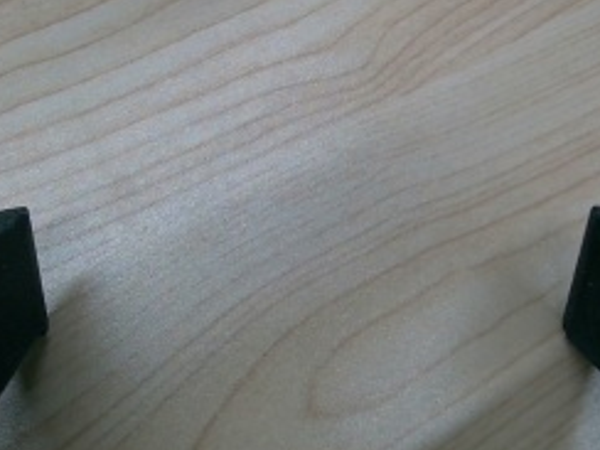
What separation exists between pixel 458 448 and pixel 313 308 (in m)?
0.034

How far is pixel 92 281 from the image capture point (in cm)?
9.7

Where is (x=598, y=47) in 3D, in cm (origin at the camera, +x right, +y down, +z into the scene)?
(6.9, -4.1, 12.8)

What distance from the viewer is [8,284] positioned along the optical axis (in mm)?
73

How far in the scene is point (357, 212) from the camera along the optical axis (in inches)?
4.19

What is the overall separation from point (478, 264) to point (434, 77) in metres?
0.044

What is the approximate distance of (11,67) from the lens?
114 millimetres

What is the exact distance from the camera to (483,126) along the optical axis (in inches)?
4.59

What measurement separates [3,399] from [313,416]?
53 mm

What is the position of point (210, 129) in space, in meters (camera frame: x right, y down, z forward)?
(-0.019, -0.020, 0.112)

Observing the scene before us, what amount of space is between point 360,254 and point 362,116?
31 millimetres

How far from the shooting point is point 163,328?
0.095 m

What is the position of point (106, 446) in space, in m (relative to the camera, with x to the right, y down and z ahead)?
(-0.032, 0.037, 0.086)

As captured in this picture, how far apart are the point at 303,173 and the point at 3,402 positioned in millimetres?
69

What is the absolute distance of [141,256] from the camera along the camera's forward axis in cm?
10.0

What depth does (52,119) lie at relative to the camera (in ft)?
0.360

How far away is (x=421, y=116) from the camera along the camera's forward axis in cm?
11.6

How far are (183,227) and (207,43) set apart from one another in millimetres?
45

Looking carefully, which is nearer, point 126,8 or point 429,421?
point 429,421
